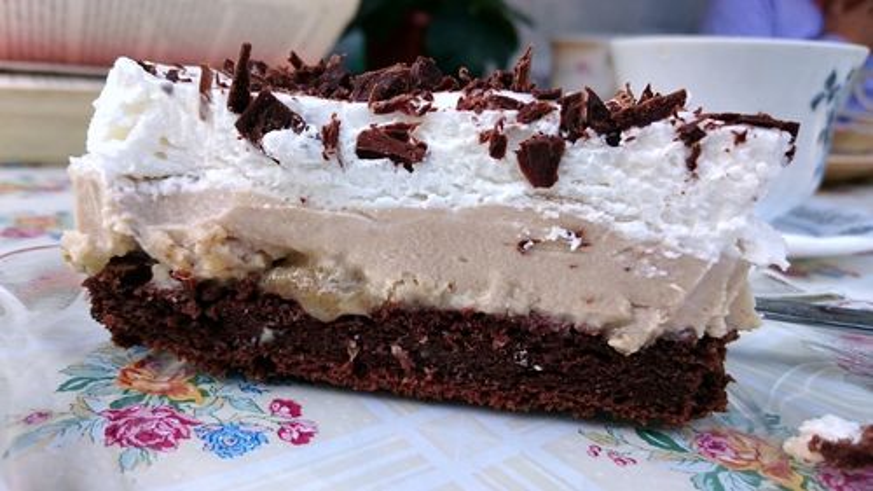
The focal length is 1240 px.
> How much distance separates the camera from the slice of cake?
1) 194 millimetres
2) 61 millimetres
3) 109 millimetres
1
> distance from camera to the chocolate shaving at [756, 121]?
1) 185 millimetres
2) 295 millimetres
3) 471 millimetres
1
> Range to the chocolate cake base?
1) 97 millimetres
2) 200 millimetres
2
> Could you check if the cream filling is closer to the camera than 130 millimetres?
1) Yes
2) No
2
> What's the distance to pixel [735, 48] from the camera position?
1) 584 millimetres
2) 271 millimetres
2
> Work out how far pixel [203, 406] is from the camera's viewpoint.
1) 99 millimetres
2) 51 millimetres
3) 190 millimetres
4) 27 millimetres
3
> does pixel [309, 140] exceed 100 millimetres in distance from the camera
1) No
2) Yes
2
